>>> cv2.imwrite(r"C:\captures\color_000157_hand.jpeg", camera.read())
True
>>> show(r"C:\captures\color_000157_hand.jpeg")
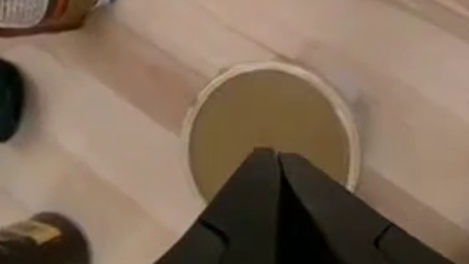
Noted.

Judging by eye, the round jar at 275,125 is 181 mm from the camera.
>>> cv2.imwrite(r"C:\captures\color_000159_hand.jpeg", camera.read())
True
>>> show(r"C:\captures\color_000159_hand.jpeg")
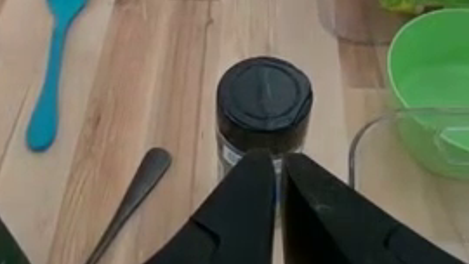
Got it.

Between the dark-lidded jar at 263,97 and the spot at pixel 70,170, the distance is 158 mm.
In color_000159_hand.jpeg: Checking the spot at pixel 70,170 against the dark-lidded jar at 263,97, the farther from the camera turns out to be the spot at pixel 70,170.
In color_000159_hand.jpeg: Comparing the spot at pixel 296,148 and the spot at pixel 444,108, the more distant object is the spot at pixel 444,108.
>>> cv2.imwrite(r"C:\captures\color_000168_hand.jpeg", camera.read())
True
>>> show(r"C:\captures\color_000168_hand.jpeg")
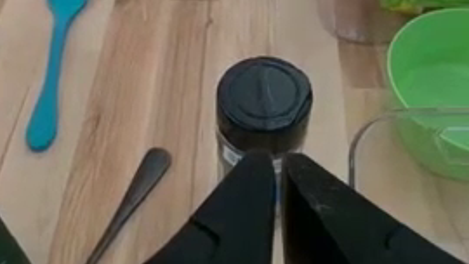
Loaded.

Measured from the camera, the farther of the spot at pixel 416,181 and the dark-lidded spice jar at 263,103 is the spot at pixel 416,181.
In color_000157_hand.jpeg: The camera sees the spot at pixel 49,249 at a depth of 293 mm.
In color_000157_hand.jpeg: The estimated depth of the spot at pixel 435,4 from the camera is 266 mm.
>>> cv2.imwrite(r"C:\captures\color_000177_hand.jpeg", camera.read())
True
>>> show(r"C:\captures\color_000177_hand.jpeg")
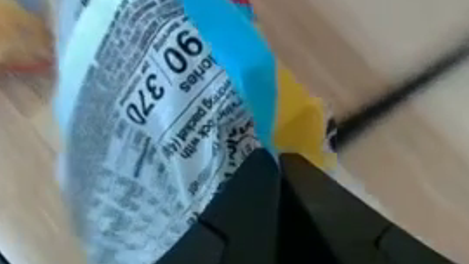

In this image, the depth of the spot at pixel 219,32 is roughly 111 mm.
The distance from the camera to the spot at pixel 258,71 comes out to 109 mm.
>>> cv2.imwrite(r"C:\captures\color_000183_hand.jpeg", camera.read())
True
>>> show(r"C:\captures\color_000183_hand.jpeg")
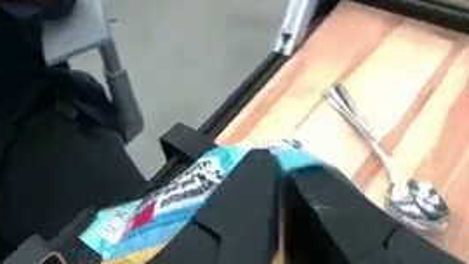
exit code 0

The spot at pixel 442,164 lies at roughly 466 mm from the camera.
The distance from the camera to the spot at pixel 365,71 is 549 mm.
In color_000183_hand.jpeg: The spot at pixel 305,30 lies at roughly 590 mm from the camera.
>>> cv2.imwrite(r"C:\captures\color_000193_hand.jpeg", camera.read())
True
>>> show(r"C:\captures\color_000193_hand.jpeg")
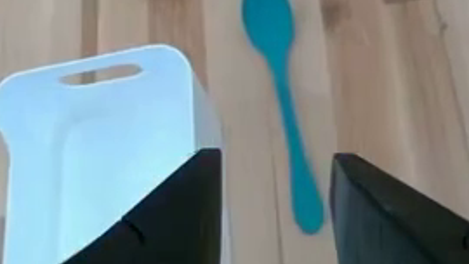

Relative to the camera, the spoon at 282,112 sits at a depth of 388 mm.
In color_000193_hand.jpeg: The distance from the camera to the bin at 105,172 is 411 mm.
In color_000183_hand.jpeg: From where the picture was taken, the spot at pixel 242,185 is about 87 mm away.
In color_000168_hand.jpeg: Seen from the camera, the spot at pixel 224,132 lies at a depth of 266 mm.
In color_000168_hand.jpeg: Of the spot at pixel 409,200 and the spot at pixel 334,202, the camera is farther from the spot at pixel 409,200.
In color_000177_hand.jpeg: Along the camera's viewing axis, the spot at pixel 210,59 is 110 mm out.
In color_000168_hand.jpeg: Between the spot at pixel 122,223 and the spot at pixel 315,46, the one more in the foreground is the spot at pixel 122,223.
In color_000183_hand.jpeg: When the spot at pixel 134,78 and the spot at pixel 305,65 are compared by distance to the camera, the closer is the spot at pixel 305,65.
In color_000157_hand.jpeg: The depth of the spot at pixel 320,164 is 177 mm.
